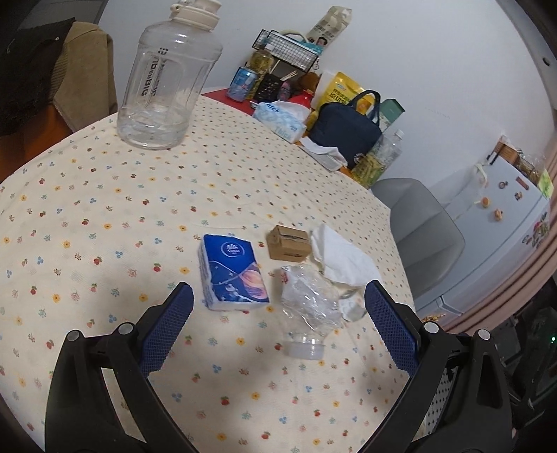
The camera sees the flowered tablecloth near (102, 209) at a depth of 6 inches.
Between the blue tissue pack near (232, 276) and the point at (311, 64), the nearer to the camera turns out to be the blue tissue pack near (232, 276).
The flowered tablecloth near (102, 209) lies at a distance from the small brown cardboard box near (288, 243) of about 8 inches.
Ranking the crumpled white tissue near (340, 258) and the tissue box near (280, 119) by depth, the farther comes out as the tissue box.
